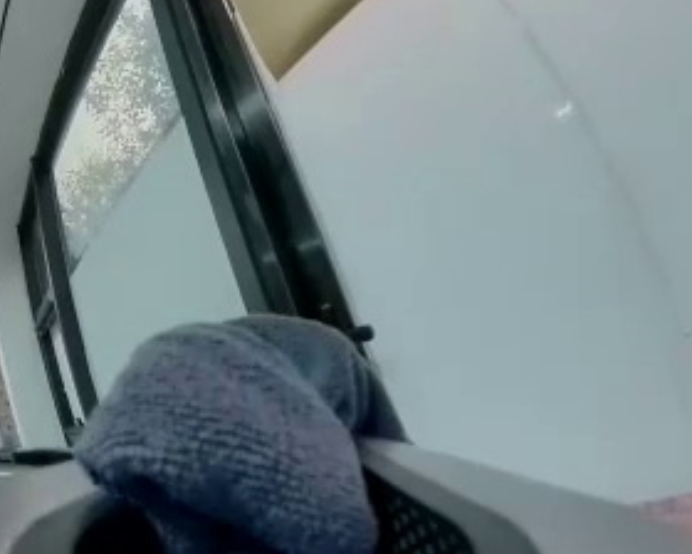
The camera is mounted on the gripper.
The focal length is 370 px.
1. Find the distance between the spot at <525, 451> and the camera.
49.7 centimetres
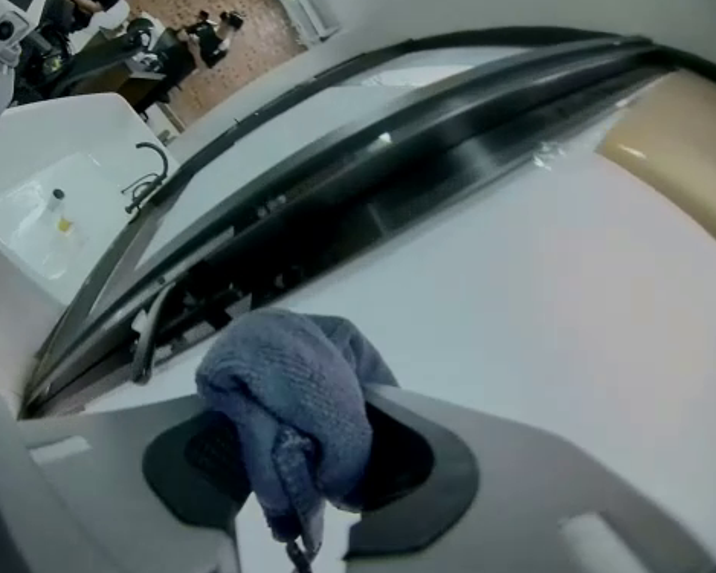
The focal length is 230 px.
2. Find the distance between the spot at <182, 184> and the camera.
129.4 centimetres
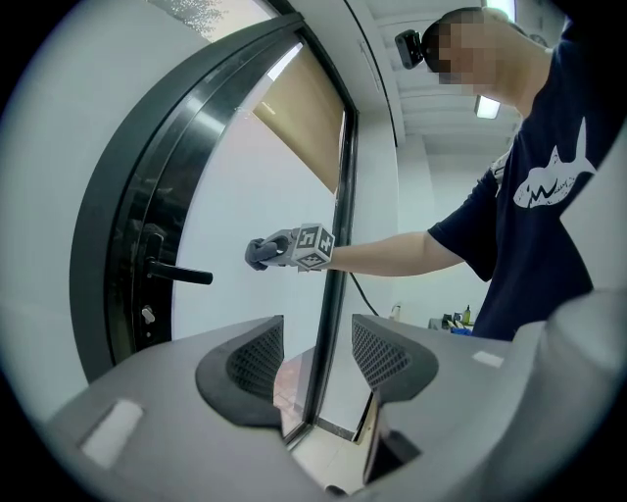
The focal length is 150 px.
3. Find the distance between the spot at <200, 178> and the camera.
26.6 centimetres
